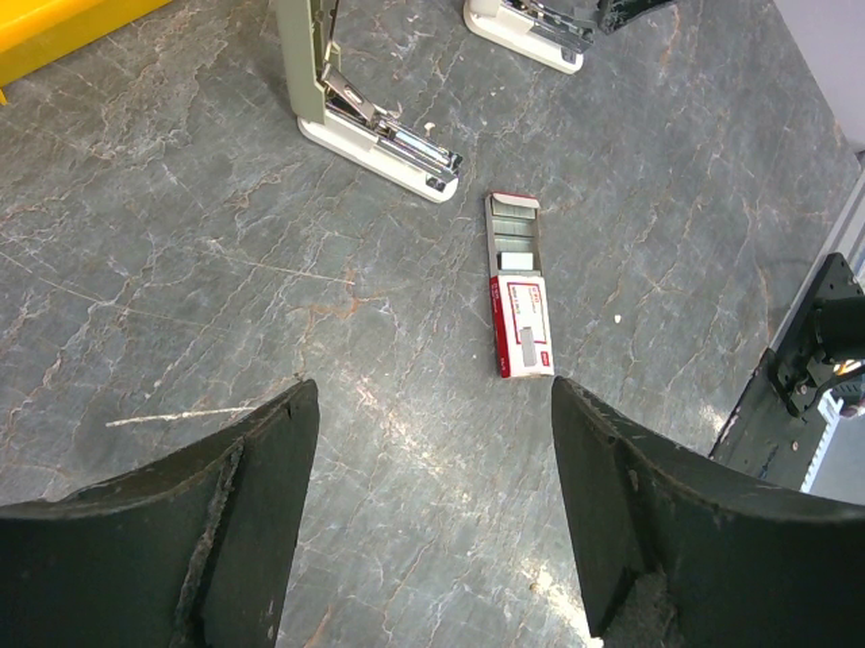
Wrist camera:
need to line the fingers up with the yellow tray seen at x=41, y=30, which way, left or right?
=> Left.
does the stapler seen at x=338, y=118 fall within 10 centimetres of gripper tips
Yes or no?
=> No.
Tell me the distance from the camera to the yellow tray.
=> Roughly 21.1 centimetres.
